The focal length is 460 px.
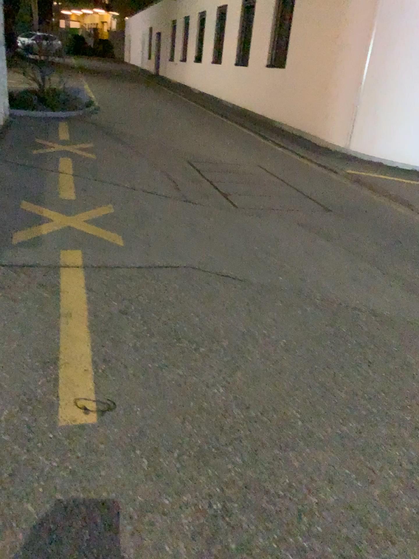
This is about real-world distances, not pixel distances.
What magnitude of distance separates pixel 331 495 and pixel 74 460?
96cm

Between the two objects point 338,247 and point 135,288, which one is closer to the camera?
point 135,288

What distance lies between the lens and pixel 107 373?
2195 millimetres

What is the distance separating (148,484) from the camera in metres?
1.66

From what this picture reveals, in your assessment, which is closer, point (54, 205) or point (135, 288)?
point (135, 288)

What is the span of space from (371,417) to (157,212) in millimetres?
2866

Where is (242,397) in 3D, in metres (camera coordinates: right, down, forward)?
(0.16, 0.58, 2.17)

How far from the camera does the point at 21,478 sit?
63.7 inches

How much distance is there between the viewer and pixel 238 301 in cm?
305

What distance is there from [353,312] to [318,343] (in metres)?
0.56

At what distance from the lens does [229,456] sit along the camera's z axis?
1.83 m

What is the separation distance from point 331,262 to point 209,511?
270cm

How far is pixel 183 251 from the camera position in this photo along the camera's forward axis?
367 centimetres

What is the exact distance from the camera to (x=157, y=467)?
5.68ft

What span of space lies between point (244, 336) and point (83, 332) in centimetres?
90

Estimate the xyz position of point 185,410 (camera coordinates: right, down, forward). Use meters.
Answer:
(-0.10, 0.60, 2.04)

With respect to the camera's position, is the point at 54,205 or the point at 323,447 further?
the point at 54,205

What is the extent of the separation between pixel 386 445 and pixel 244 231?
258 cm

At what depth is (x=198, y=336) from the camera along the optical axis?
8.54 feet

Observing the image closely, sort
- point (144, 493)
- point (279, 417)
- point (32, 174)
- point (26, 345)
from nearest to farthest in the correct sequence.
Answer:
point (144, 493)
point (279, 417)
point (26, 345)
point (32, 174)

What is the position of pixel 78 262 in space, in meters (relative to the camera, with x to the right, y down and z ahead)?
(-0.91, -0.08, 3.23)

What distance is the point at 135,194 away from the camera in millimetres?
4816

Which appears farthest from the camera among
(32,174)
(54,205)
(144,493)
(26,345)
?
(32,174)
